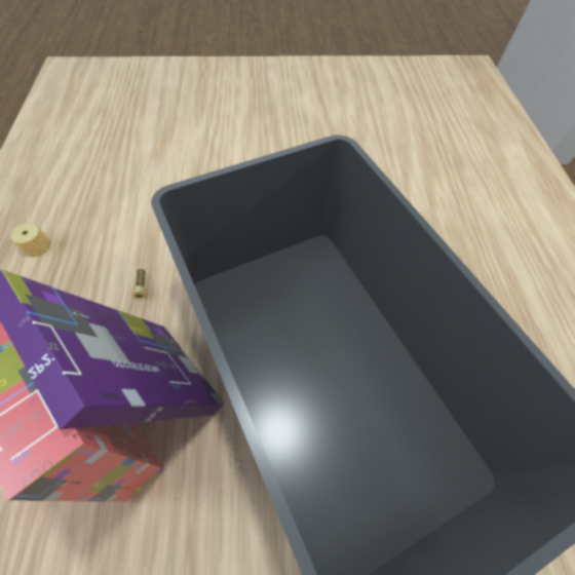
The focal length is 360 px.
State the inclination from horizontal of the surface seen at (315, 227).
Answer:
90°
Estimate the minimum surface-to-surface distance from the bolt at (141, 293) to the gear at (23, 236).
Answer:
0.098 m
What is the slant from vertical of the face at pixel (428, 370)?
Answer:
1°
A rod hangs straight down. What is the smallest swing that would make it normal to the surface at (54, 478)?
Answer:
90°
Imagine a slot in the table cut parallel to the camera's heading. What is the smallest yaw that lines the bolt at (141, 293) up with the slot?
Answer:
11°
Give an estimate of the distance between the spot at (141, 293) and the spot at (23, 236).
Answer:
0.128 m
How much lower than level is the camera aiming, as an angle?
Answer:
59°
